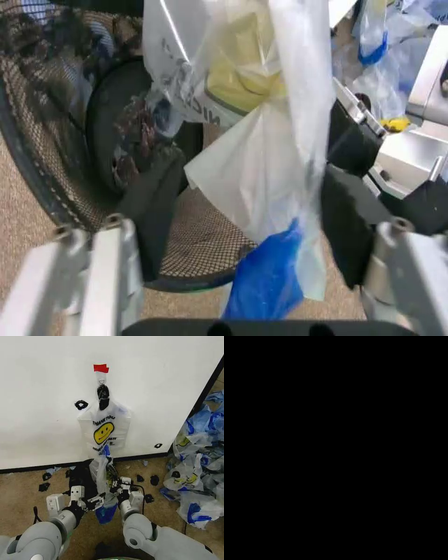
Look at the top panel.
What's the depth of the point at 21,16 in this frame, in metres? 0.395m.
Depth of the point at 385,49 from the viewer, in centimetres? 61.2cm.
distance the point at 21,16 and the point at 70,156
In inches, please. 8.2in.
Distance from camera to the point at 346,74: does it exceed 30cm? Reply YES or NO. YES.
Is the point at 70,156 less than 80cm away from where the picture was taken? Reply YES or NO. YES.
